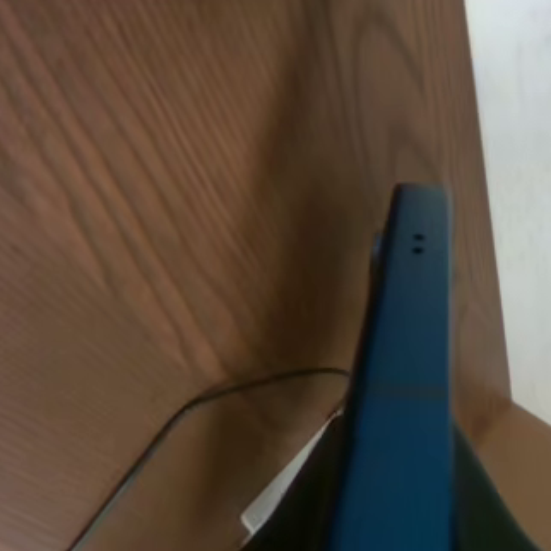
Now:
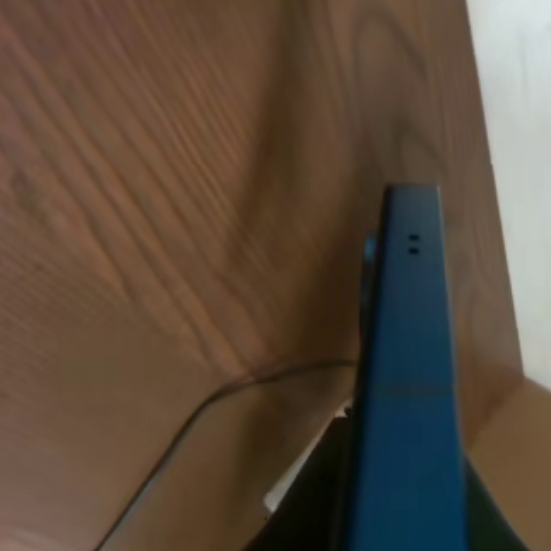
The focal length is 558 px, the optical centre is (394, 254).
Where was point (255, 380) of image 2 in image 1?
[237, 386]
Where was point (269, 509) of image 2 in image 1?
[248, 527]
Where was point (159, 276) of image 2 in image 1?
[143, 269]
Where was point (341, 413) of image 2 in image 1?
[324, 427]
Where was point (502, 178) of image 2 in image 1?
[496, 194]
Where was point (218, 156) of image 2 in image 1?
[209, 149]
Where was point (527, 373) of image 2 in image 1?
[515, 398]
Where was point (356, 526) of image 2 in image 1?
on the gripper
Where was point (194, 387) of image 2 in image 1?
[172, 389]
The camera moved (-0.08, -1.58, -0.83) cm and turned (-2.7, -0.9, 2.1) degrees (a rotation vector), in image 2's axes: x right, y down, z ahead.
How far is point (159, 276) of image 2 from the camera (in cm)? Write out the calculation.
Match in image 1: (143, 269)
Lens distortion: small
Corrected for the turn = (143, 269) rotated by (2.7, 0.9, -2.1) degrees = (154, 252)
Parallax in y = 252 - 276 = -24 px
Pixels from centre = 252 - 254 = -2 px
Depth = (focal length * move down - pixels from centre * move ahead) / parallax = (558 * (-1.58) - (-2) * (-0.83)) / (-24) = (-881.64 - 1.66) / (-24) = -883.3 / (-24) = 36.8 cm
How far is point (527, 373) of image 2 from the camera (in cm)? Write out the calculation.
Match in image 1: (515, 398)
Lens distortion: small
Corrected for the turn = (515, 398) rotated by (2.7, 0.9, -2.1) degrees = (528, 366)
Parallax in y = 366 - 373 = -7 px, too small to triangulate
Depth by eye ~ 103.2 cm
